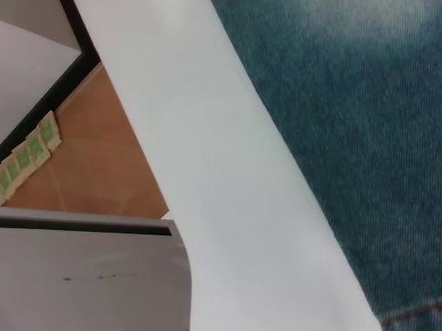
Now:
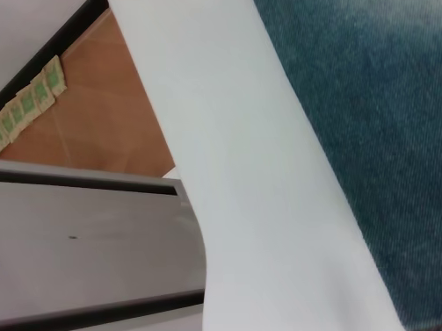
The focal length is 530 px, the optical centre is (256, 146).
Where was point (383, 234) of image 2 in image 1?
[352, 231]
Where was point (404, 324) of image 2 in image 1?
[376, 314]
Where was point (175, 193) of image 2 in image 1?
[169, 233]
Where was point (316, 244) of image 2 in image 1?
[292, 247]
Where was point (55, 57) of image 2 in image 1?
[50, 112]
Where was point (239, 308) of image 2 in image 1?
[223, 318]
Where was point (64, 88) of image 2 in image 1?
[59, 142]
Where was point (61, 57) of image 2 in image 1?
[56, 112]
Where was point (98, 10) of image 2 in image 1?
[91, 65]
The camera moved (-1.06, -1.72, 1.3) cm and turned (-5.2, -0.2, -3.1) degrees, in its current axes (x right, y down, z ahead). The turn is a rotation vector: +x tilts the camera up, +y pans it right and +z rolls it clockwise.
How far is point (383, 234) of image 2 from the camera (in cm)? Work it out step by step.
In image 1: (352, 231)
Lens distortion: small
Corrected for the turn = (352, 231) rotated by (5.2, 0.2, 3.1) degrees = (349, 187)
Parallax in y = 187 - 234 = -47 px
Pixels from centre = 187 - 146 = 41 px
Depth = (focal length · move down - pixels from centre · move ahead) / parallax = (530 · (-1.72) - 41 · 1.3) / (-47) = (-911.6 - 53.3) / (-47) = -964.9 / (-47) = 20.5 cm
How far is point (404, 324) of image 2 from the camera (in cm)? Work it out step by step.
In image 1: (376, 314)
Lens distortion: small
Corrected for the turn = (376, 314) rotated by (5.2, 0.2, 3.1) degrees = (367, 269)
Parallax in y = 269 - 324 = -55 px
Pixels from centre = 269 - 146 = 123 px
Depth = (focal length · move down - pixels from centre · move ahead) / parallax = (530 · (-1.72) - 123 · 1.3) / (-55) = (-911.6 - 159.9) / (-55) = -1071.5 / (-55) = 19.5 cm
